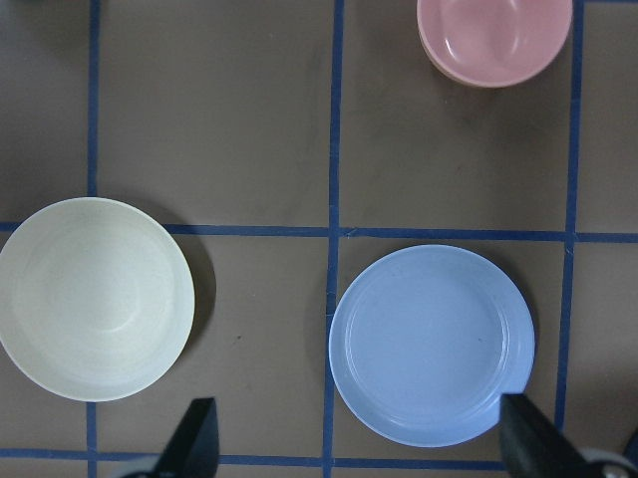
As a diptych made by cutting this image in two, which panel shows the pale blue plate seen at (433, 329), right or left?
right
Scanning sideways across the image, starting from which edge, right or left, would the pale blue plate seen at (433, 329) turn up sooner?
right
